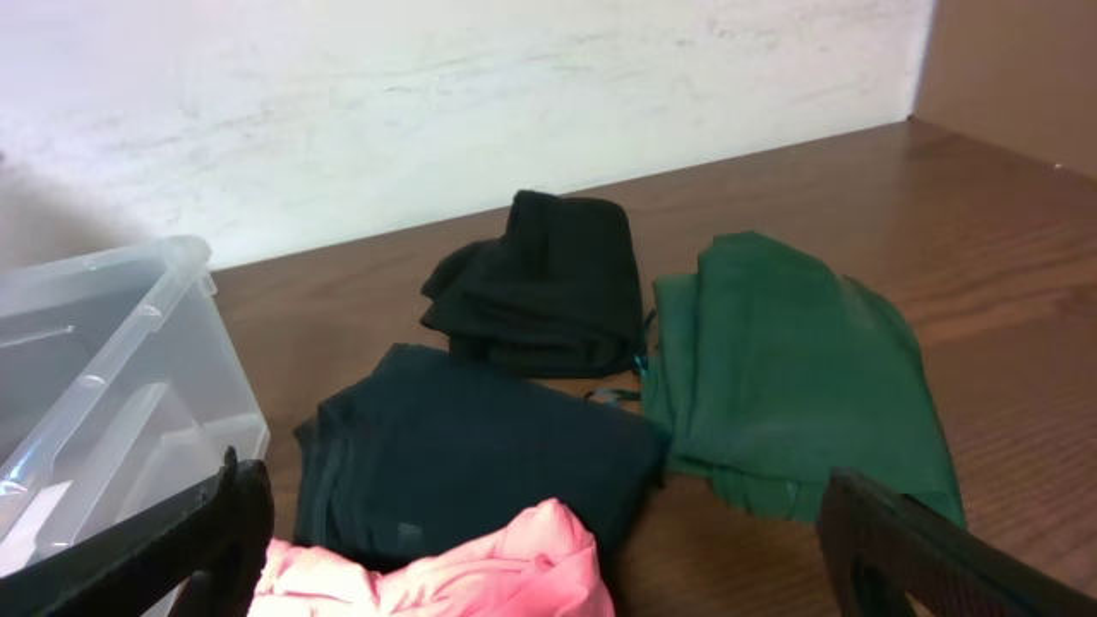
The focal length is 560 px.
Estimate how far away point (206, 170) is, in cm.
55.8
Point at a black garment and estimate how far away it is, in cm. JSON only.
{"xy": [535, 290], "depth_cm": 35.6}
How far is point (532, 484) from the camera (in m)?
0.264
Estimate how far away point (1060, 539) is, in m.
0.235
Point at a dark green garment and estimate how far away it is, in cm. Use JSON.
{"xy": [785, 393], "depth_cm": 26.2}
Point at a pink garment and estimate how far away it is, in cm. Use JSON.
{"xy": [523, 571], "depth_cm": 20.7}
